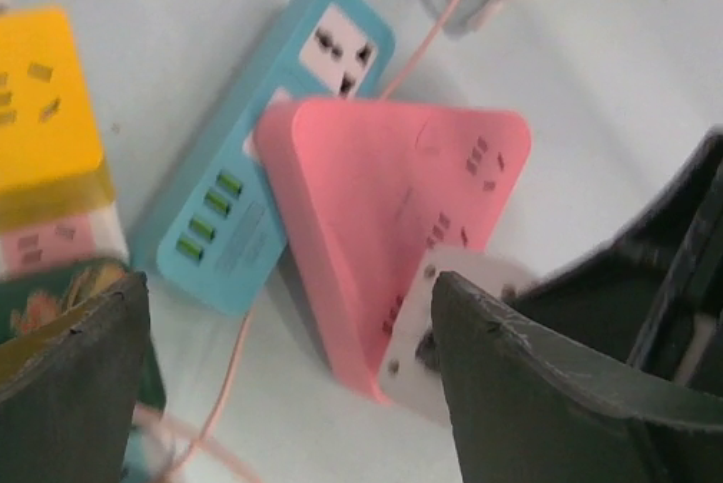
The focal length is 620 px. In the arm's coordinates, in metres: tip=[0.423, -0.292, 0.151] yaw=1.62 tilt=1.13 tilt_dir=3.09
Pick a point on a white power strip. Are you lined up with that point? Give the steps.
White power strip: pixel (410, 381)
Going straight down, the gripper lands at: (230, 327)
Gap right in the image ≈ 0.060 m
Gap up in the image ≈ -0.024 m
Image right, in the arm's axes = (cos(yaw), sin(yaw)) = (cos(1.62), sin(1.62)) = (-0.049, 0.999)
Image up, in the arm's axes = (-sin(yaw), cos(yaw)) = (-0.999, -0.049)
Move = gap right * image right + gap up * image up = 0.060 * (-0.049, 0.999) + (-0.024) * (-0.999, -0.049) = (0.021, 0.061) m
Target = tip + move = (0.423, -0.292) + (0.021, 0.061) = (0.444, -0.231) m
Distance to move = sqrt(0.021^2 + 0.061^2) = 0.065 m
Lined up (within 0.02 m)? 0.065 >= 0.02, so no
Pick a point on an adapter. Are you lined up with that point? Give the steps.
Adapter: pixel (394, 172)
Going straight down, the gripper lands at: (230, 327)
Gap right in the image ≈ 0.063 m
Gap up in the image ≈ 0.061 m
Image right, in the arm's axes = (cos(yaw), sin(yaw)) = (cos(1.62), sin(1.62)) = (-0.049, 0.999)
Image up, in the arm's axes = (-sin(yaw), cos(yaw)) = (-0.999, -0.049)
Move = gap right * image right + gap up * image up = 0.063 * (-0.049, 0.999) + 0.061 * (-0.999, -0.049) = (-0.064, 0.060) m
Target = tip + move = (0.423, -0.292) + (-0.064, 0.060) = (0.359, -0.232) m
Distance to move = sqrt((-0.064)^2 + 0.060^2) = 0.088 m
Lined up (within 0.02 m)? 0.088 >= 0.02, so no
